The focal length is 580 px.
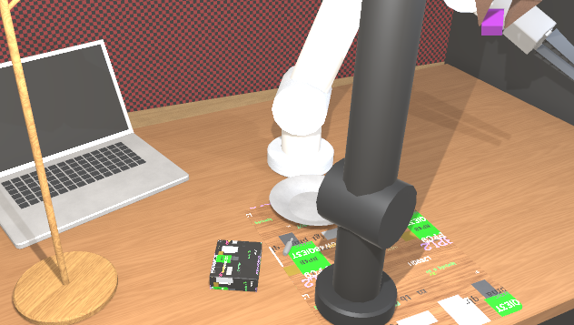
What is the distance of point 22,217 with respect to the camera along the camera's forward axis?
1028 millimetres

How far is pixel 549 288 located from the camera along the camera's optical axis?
3.079ft

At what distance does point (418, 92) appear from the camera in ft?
5.124

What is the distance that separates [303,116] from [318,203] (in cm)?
35.7

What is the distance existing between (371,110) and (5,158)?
80.3 cm

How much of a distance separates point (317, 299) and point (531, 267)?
372 millimetres

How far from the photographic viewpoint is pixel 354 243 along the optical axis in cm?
79.5

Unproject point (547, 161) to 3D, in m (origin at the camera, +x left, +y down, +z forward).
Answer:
(-0.548, -0.002, 1.272)

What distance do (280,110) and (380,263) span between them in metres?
0.409

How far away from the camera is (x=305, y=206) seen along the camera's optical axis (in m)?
1.098

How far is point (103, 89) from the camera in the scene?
127.0cm

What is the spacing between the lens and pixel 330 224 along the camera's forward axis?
1.024 meters

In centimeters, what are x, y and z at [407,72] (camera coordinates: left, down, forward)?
(-13.7, -10.2, 67.6)

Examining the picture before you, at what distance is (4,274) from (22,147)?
0.335 metres

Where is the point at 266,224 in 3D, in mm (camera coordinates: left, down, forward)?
(37, 111, 1053)

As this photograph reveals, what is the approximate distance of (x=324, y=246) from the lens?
1006 millimetres

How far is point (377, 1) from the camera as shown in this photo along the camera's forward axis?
63.6cm
